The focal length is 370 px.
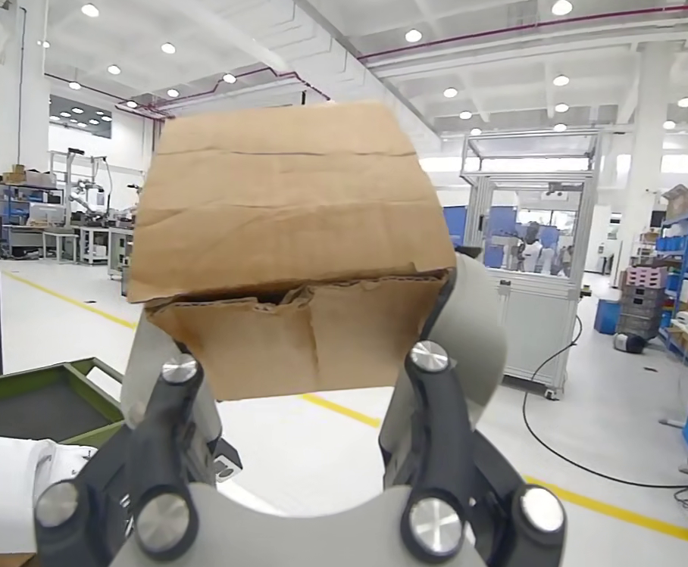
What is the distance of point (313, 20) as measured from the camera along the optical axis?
4.654 metres

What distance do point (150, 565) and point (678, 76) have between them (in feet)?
26.351

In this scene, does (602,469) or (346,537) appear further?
(602,469)

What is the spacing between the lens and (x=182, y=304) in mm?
89

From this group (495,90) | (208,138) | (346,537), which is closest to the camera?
(346,537)

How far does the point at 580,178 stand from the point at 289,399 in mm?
2846

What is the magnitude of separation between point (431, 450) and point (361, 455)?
2196 millimetres

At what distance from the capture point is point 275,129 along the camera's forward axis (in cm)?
11.9

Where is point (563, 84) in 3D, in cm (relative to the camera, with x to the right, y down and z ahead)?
(362.4, -329.9, 617.3)

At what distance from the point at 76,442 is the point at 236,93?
7463mm

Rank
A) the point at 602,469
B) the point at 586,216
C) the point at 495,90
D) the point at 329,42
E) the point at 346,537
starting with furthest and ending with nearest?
the point at 495,90, the point at 329,42, the point at 586,216, the point at 602,469, the point at 346,537

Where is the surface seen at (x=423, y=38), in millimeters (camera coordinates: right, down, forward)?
(1175, -3676, 5500)

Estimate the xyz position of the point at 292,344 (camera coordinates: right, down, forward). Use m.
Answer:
(-0.017, 0.019, 0.107)

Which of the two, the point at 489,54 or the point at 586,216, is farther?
the point at 489,54

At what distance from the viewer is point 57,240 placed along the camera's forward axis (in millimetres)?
5334

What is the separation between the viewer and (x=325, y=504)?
5.446 feet

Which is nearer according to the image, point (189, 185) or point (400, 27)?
point (189, 185)

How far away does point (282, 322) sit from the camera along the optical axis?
99 millimetres

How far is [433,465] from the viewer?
71 mm

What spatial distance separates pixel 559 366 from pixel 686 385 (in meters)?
1.799

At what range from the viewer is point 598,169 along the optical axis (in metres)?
2.883

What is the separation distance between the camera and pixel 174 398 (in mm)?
81

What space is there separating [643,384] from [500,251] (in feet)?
6.195
